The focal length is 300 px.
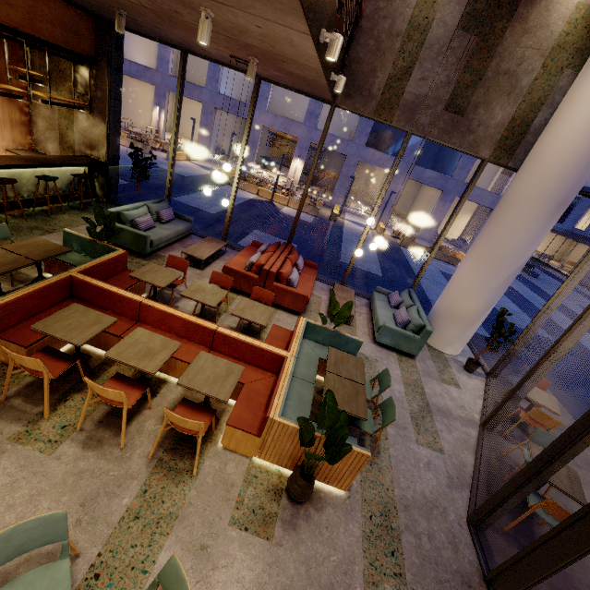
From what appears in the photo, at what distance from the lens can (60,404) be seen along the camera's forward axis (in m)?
3.60

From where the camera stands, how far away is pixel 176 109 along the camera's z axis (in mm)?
7947

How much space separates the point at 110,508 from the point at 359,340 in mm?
4164

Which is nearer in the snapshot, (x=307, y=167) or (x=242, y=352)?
(x=242, y=352)

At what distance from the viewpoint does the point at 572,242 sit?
4350 centimetres

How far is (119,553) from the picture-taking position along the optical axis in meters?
2.65

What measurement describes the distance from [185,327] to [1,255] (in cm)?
294

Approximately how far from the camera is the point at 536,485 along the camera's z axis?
3.36 meters

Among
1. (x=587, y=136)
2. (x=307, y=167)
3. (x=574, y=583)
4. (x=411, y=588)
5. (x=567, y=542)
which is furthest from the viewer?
(x=307, y=167)

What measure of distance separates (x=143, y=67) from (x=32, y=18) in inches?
838

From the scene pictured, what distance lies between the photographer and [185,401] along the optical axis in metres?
3.64

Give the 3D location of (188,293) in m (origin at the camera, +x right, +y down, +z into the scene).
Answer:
(-1.84, -0.03, 5.12)

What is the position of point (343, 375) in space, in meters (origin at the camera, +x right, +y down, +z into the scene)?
(0.75, 1.23, 4.52)

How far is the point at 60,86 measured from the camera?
821 centimetres

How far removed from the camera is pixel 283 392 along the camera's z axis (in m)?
3.80

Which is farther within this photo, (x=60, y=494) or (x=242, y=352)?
(x=242, y=352)

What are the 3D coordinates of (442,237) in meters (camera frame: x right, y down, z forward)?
(4.08, -1.58, 8.15)

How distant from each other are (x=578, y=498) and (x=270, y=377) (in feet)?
14.4

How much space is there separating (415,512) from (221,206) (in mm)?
13925

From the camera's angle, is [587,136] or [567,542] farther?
[587,136]

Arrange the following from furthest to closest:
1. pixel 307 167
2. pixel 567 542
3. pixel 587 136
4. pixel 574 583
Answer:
pixel 307 167, pixel 587 136, pixel 574 583, pixel 567 542

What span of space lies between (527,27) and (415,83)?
228 centimetres

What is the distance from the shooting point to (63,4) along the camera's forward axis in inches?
260
